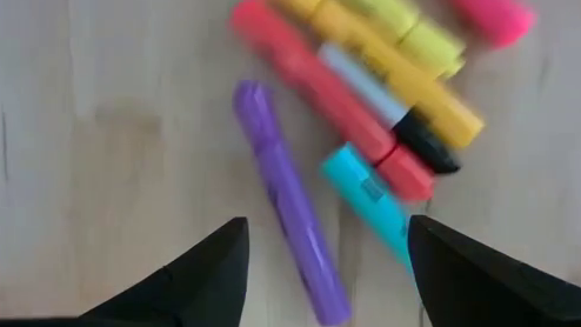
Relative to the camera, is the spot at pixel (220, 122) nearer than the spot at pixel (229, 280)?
No.
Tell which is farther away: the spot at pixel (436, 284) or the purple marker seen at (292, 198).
The purple marker seen at (292, 198) sits farther back.
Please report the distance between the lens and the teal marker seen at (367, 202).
About 176 millimeters.
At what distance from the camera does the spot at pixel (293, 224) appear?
The depth is 181 millimeters.
